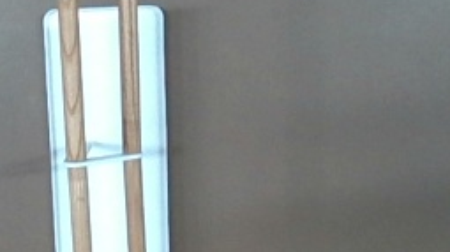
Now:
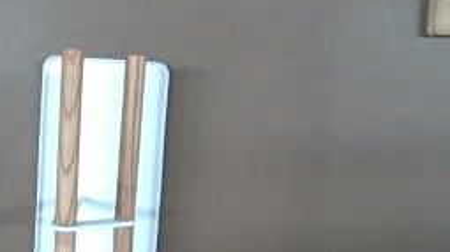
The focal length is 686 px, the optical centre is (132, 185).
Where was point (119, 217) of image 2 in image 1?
[126, 151]
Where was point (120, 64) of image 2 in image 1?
[115, 9]
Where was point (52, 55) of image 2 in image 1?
[50, 9]
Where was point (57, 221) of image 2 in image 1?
[68, 158]
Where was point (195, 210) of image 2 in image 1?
[200, 144]
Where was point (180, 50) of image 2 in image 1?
out of view
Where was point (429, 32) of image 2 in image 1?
out of view
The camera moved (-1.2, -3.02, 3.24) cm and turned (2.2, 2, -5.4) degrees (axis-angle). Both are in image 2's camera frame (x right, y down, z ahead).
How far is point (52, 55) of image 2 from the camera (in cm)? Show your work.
Match in image 1: (50, 9)
Lens distortion: small
With the camera's turn undone = (50, 9) rotated by (-2.2, -2, 5.4) degrees = (42, 28)
Shift in y = 28 - 55 = -27 px
Pixels from centre = 28 - 185 = -157 px
Depth = (focal length · move down - pixels from centre · move ahead) / shift = (686 · (-3.02) - (-157) · 3.24) / (-27) = (-2071.72 - (-508.68)) / (-27) = -1563.04 / (-27) = 57.9 cm
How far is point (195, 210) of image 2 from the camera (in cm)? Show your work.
Match in image 1: (200, 144)
Lens distortion: small
With the camera's turn undone = (200, 144) rotated by (-2.2, -2, 5.4) degrees = (178, 176)
Shift in y = 176 - 210 = -34 px
Pixels from centre = 176 - 185 = -9 px
Depth = (focal length · move down - pixels from centre · move ahead) / shift = (686 · (-3.02) - (-9) · 3.24) / (-34) = (-2071.72 - (-29.16)) / (-34) = -2042.56 / (-34) = 60.1 cm
